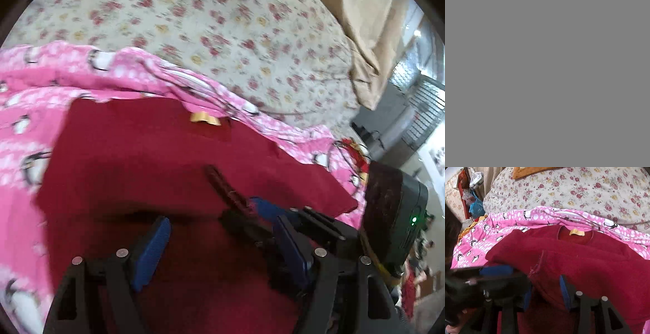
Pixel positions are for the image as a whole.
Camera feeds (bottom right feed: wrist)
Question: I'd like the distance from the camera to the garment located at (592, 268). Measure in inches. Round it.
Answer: Approximately 5 inches

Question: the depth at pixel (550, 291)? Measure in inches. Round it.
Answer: Approximately 4 inches

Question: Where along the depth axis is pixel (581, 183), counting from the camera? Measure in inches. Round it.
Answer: Approximately 10 inches

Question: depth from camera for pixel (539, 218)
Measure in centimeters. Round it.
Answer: Approximately 33 centimeters

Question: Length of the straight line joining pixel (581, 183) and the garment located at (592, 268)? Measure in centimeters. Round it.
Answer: Approximately 33 centimeters

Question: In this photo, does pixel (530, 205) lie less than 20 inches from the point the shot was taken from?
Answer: Yes

